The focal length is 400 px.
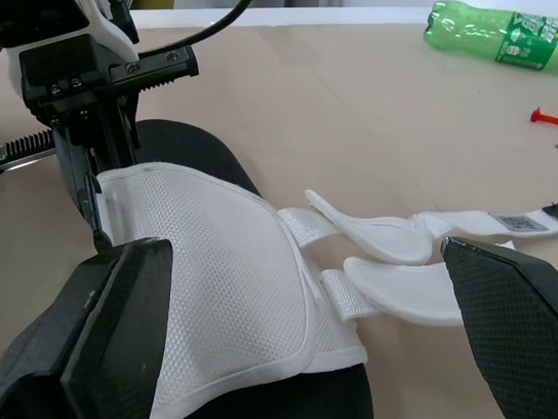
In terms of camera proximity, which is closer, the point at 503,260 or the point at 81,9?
the point at 503,260

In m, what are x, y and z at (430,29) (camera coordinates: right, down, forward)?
(0.205, -0.245, 0.543)

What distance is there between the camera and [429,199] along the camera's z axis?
0.291 metres

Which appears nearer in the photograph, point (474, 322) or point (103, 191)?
point (474, 322)

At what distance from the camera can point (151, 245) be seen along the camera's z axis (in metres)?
0.084

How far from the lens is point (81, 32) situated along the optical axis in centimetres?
18.2

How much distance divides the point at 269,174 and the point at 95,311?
245mm

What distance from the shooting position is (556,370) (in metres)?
0.063

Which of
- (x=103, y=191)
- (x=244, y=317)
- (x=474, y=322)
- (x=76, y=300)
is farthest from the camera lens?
(x=103, y=191)

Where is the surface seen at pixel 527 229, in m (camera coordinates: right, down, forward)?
(0.166, 0.013, 0.267)

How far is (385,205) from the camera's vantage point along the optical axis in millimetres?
283

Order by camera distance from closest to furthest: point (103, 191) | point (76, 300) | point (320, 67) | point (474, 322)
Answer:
point (76, 300) → point (474, 322) → point (103, 191) → point (320, 67)

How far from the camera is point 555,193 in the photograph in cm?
30.6

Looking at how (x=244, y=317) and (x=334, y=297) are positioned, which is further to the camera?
(x=334, y=297)

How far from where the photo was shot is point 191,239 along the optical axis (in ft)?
0.525

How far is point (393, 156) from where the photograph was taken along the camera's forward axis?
1.094ft

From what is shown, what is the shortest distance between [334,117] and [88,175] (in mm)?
254

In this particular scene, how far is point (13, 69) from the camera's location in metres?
0.190

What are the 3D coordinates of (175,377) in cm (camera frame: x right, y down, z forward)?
(-3.1, 5.1, 12.1)

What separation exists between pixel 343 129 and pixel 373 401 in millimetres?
247

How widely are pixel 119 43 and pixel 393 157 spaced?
223 millimetres

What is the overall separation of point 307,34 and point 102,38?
1.422ft
